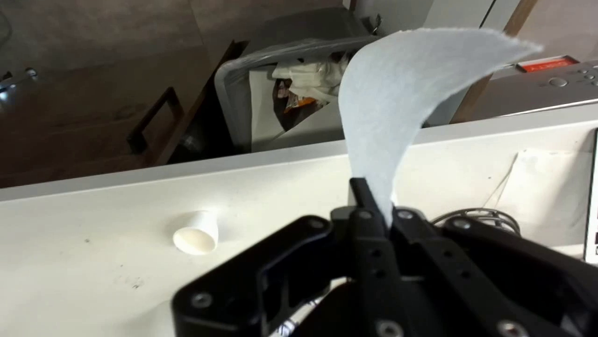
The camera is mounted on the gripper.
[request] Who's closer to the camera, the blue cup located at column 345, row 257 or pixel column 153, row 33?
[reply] There isn't a blue cup in this view.
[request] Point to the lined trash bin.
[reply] column 231, row 88
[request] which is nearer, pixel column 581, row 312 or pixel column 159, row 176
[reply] Pixel column 581, row 312.
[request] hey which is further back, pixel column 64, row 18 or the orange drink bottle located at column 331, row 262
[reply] I don't see the orange drink bottle anywhere in the frame.
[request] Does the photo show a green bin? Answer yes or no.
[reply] No.
